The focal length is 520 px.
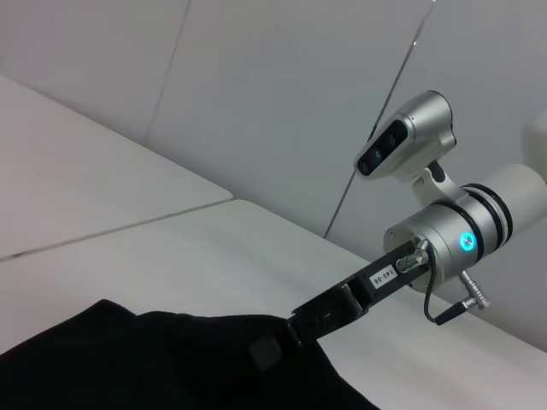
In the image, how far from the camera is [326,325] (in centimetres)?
38.7

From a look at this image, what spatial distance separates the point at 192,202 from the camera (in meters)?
0.759

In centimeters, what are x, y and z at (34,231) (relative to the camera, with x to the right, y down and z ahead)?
(-22.5, 2.3, 50.8)

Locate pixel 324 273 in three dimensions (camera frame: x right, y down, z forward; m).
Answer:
(0.076, 0.089, 0.700)

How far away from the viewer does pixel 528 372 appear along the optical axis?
650mm

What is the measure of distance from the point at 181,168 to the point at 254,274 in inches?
13.51

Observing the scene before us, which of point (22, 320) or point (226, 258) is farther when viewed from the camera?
point (226, 258)

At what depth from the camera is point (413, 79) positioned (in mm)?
774

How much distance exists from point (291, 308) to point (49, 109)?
0.604 meters

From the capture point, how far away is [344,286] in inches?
15.19

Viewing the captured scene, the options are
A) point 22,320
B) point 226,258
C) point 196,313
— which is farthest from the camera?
point 226,258

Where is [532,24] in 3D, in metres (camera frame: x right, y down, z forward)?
(0.359, -0.249, 0.711)

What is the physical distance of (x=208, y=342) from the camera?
1.346 ft

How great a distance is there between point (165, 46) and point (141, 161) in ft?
0.693

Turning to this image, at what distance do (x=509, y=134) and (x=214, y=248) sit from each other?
1.461 ft

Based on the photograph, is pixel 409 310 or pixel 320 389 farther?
pixel 409 310

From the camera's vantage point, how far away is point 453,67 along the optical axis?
753 mm

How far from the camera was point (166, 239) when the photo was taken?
608 mm

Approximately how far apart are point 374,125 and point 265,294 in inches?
14.17

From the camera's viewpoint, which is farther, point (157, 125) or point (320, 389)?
point (157, 125)

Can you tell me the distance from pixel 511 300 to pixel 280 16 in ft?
1.821

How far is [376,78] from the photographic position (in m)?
0.792

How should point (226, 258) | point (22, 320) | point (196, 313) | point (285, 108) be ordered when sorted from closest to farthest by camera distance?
point (22, 320)
point (196, 313)
point (226, 258)
point (285, 108)
